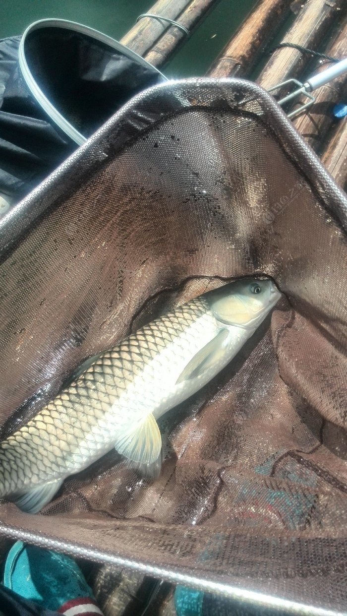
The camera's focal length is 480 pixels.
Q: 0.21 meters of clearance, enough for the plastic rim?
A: no
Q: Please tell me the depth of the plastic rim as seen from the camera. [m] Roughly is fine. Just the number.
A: 0.98
